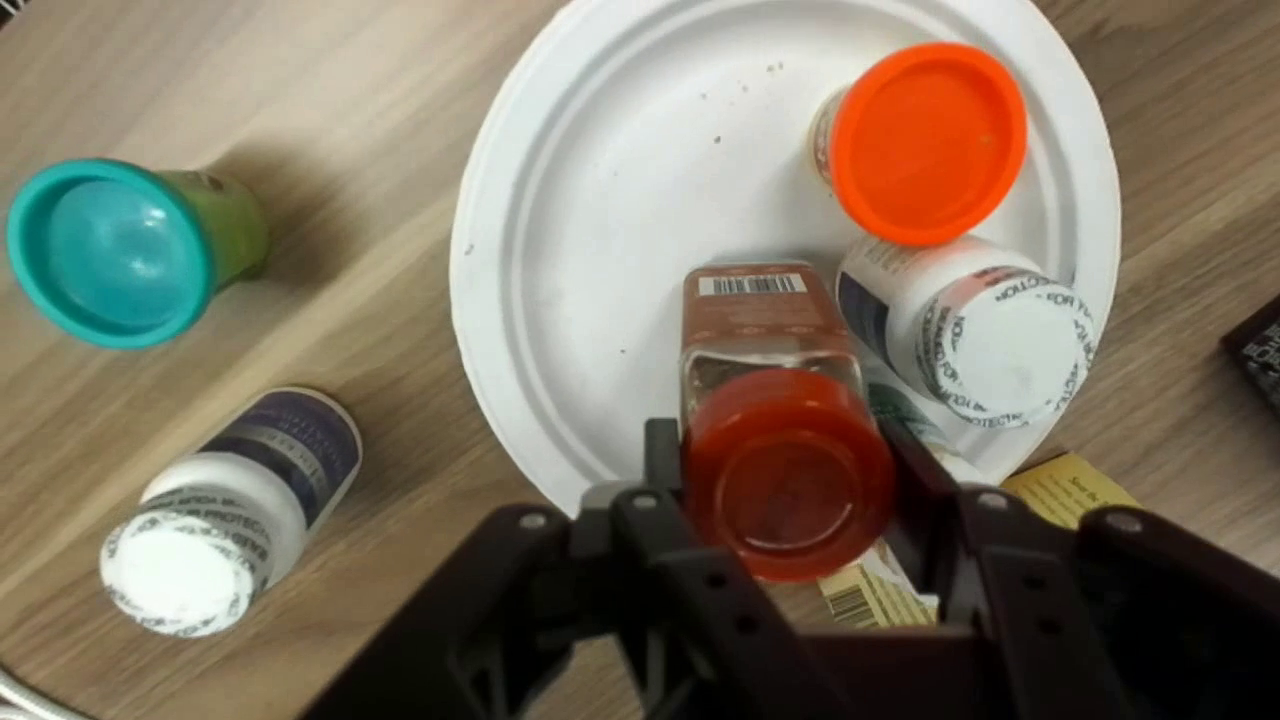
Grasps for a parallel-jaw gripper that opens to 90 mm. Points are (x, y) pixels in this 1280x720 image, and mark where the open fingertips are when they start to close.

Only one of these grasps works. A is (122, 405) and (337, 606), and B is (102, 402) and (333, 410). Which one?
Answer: A

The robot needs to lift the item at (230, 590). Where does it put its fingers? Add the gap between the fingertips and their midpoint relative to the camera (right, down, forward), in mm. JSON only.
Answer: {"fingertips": [[138, 443], [327, 578]], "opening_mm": 68, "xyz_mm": [-124, 45, 224]}

